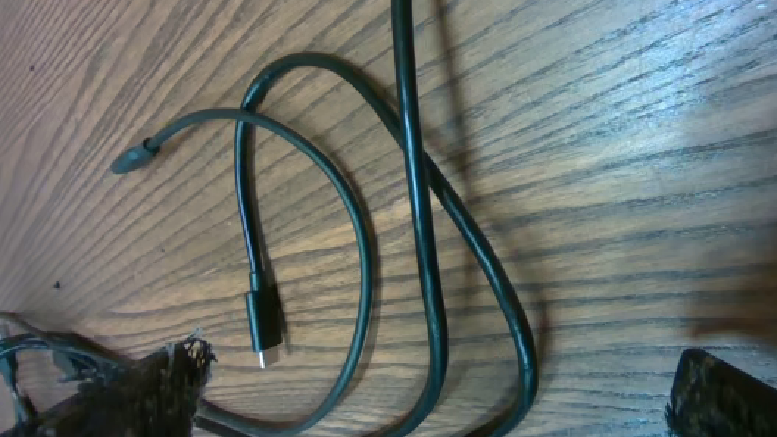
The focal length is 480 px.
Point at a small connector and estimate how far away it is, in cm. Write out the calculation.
Position in the image: (262, 300)
Edge pixels: (258, 272), (271, 364)
Size in pixels = sqrt((271 - 258)^2 + (364 - 272)^2) = 93 px
Real size: about 3.9 cm
Depth = focal length * real size / size in pixels = 480 * 3.9 / 93 = 20.1 cm
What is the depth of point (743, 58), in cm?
9.5
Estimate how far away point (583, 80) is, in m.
0.113
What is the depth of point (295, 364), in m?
0.189
